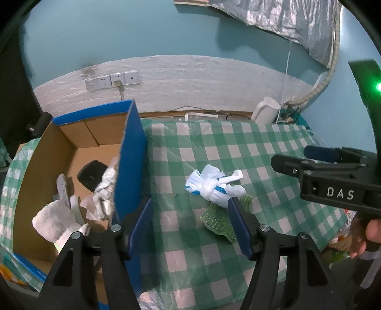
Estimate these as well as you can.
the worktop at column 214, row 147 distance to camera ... 0.342 m.
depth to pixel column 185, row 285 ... 0.169 m.
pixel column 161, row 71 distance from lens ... 0.674 m.
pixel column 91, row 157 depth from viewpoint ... 0.290 m.
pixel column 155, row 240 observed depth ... 0.205 m.
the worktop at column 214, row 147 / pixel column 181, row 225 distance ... 0.193 m.
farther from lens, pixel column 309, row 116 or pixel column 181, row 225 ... Pixel column 309, row 116.
